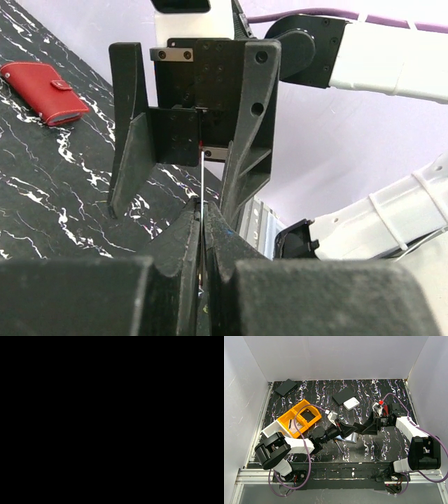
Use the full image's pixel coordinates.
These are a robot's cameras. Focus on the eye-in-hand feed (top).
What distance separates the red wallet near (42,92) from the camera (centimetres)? Approx. 42.5 centimetres
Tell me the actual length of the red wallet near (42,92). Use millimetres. Approx. 112 millimetres
